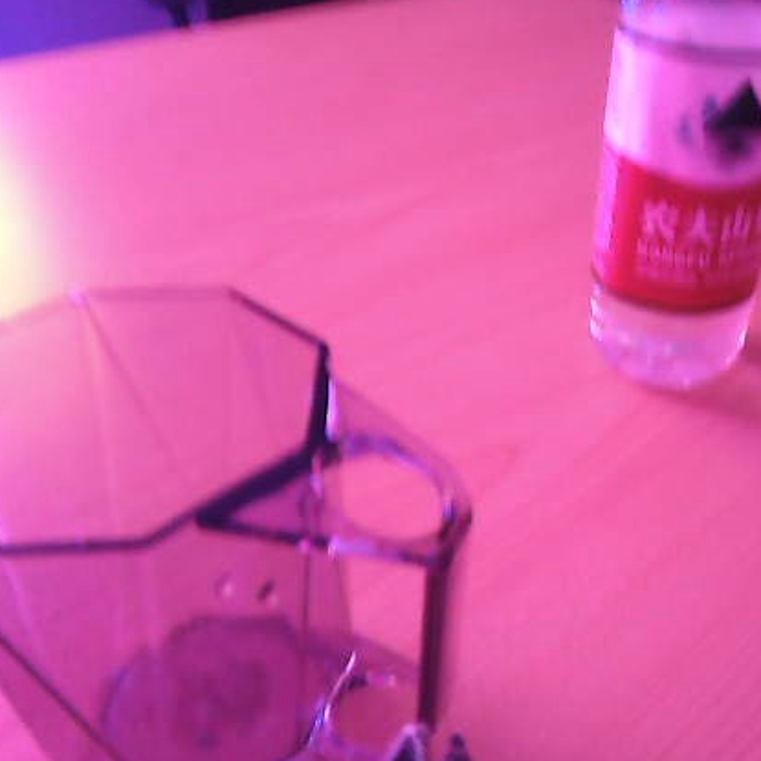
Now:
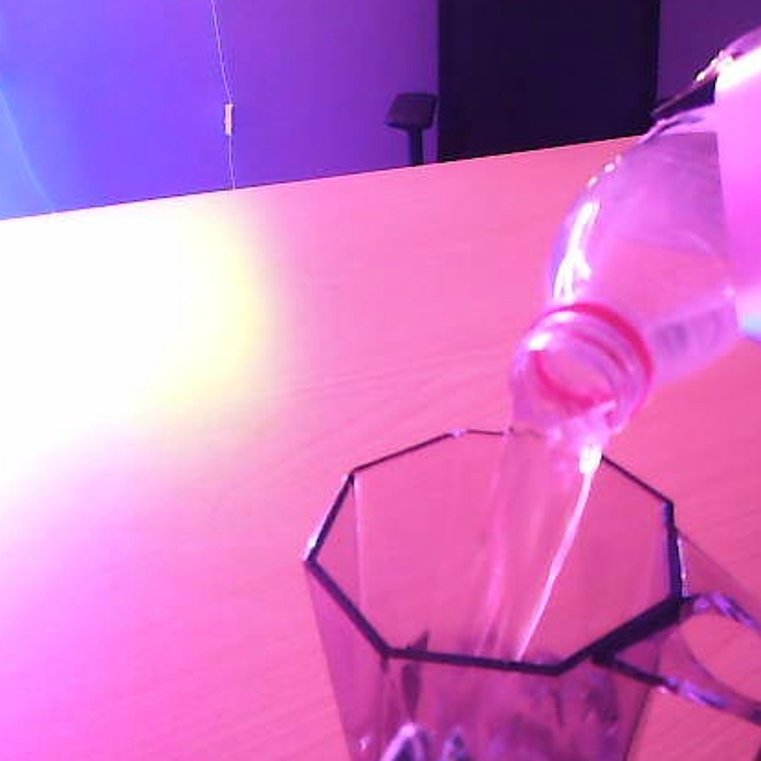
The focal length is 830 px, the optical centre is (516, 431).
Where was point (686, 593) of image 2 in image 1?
[331, 438]
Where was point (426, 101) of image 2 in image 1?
out of view
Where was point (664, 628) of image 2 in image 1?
[299, 479]
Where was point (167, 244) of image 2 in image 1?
out of view
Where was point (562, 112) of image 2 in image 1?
out of view
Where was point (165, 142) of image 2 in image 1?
out of view
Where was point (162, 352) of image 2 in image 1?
out of view
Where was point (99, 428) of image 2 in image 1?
out of view
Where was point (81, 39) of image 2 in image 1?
out of view
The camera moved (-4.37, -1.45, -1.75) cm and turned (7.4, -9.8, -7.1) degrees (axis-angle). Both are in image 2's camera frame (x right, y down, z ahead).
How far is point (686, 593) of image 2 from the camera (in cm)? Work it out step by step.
Match in image 1: (331, 438)
Lens distortion: small
Corrected for the turn = (331, 438) rotated by (-7.4, 9.8, 7.1) degrees = (469, 531)
Parallax in x = 469 − 686 = -217 px
Pixels from centre = 469 − 516 = -47 px
Depth = (focal length × move right − pixels from centre × move ahead) ÷ parallax = (830 × (-4.37) − (-47) × (-1.75)) ÷ (-217) = (-3627.1 − 82.25) ÷ (-217) = -3709.35 ÷ (-217) = 17.1 cm
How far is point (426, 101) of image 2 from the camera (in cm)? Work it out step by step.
Match in image 1: out of view, so can't triangulate
Estimated depth ≈ 159.4 cm
